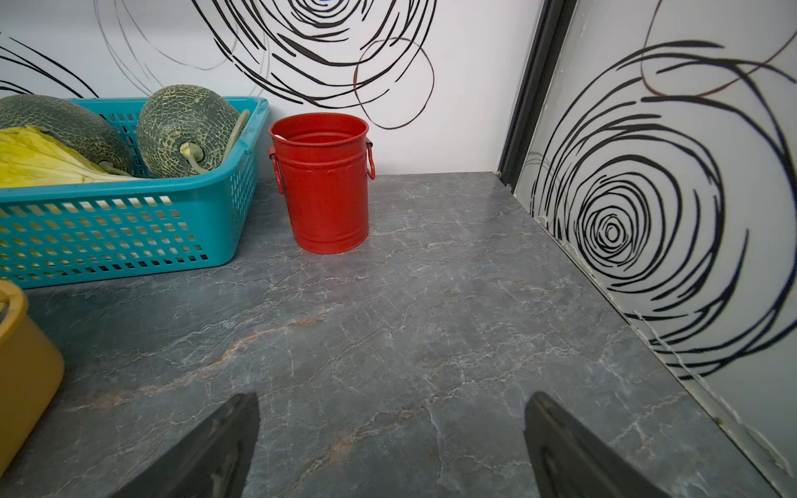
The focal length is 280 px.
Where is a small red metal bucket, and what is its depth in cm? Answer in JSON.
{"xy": [328, 185], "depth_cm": 26.6}
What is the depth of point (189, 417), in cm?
18.5
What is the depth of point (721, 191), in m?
0.233
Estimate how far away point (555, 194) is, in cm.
42.3
